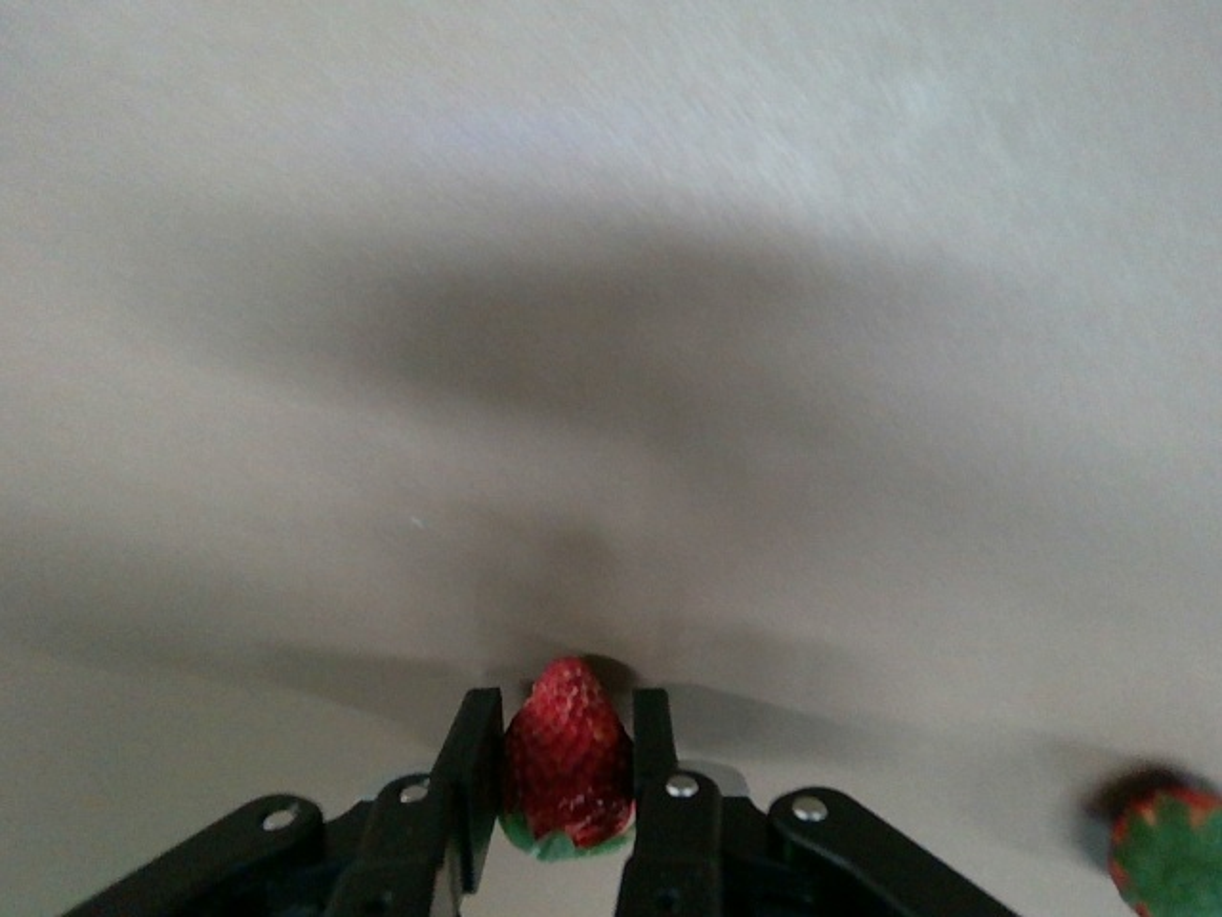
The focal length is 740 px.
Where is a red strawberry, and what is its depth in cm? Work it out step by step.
Location: (566, 740)
Opposite edges: (565, 658), (571, 841)
Apparent span = sqrt((571 - 565)**2 + (841 - 658)**2) = 183 px
Real span ~ 3.5 cm
Distance = focal length * real span / apparent span = 740 * 3.5 / 183 = 14.2 cm
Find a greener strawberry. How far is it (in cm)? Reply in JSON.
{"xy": [1165, 860], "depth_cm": 14.7}
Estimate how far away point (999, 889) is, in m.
0.174
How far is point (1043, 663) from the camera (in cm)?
15.5
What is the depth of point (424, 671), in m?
0.171
